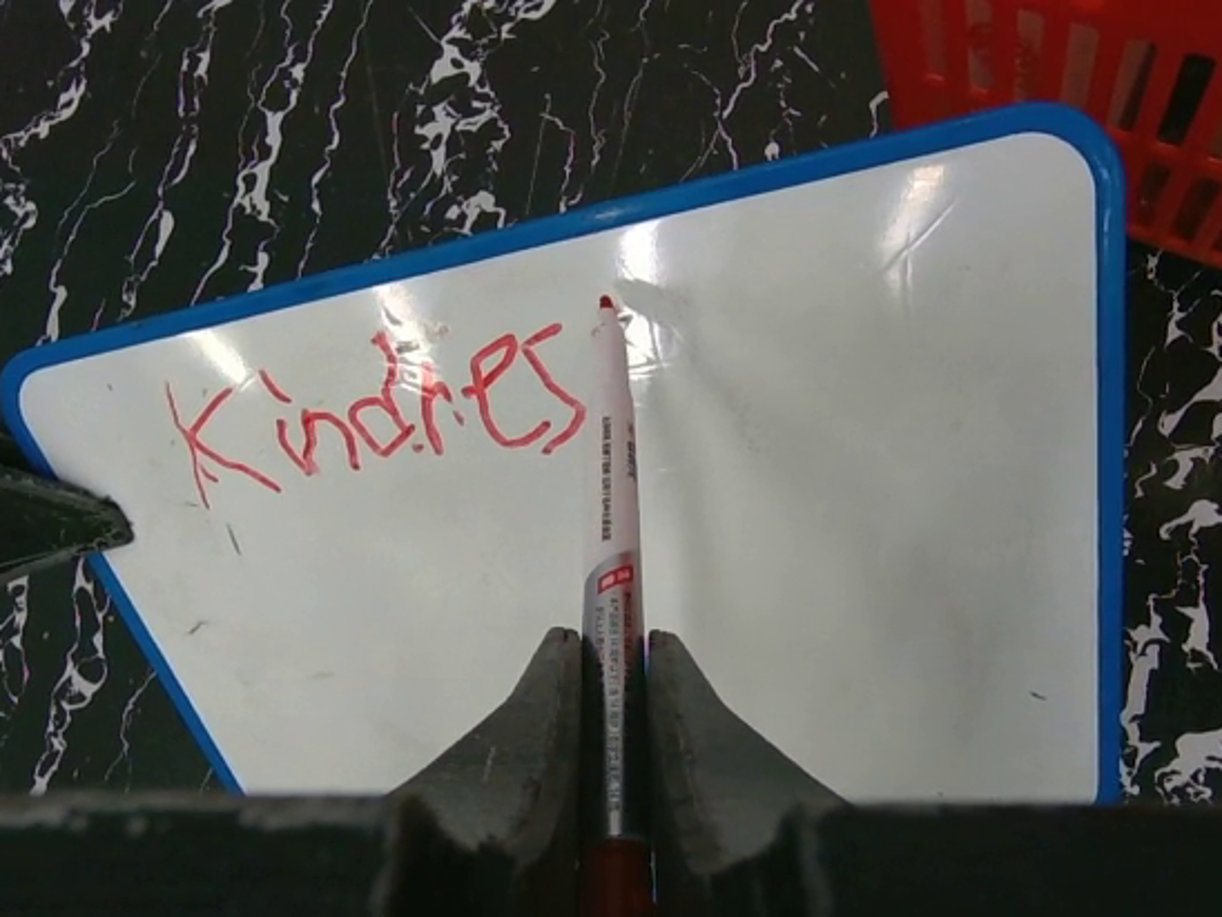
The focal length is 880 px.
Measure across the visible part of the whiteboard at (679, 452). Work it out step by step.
Real span ≈ 30.4 cm
Endpoints: (30, 452), (1120, 452)
Apparent span = 1120 - 30 = 1090 px
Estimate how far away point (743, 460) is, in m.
0.226
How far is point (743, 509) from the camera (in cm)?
23.3
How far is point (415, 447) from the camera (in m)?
0.236
